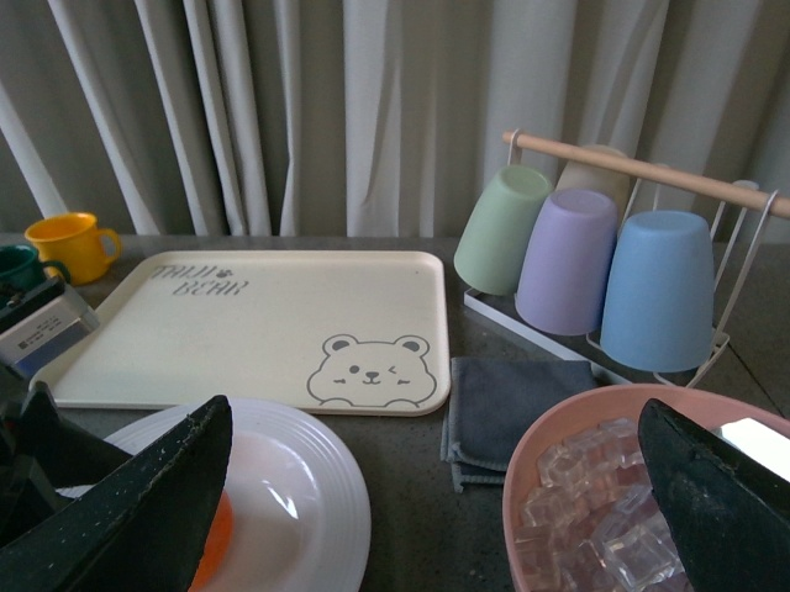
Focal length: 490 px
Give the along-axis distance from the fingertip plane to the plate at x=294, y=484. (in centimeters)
Around 15.4cm
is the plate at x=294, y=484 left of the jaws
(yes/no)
Yes
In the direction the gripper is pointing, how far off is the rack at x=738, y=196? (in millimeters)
Around 276mm
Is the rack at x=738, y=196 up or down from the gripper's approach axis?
Down
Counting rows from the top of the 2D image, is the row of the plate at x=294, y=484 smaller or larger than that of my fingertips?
Larger
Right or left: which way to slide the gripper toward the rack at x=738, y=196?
Right
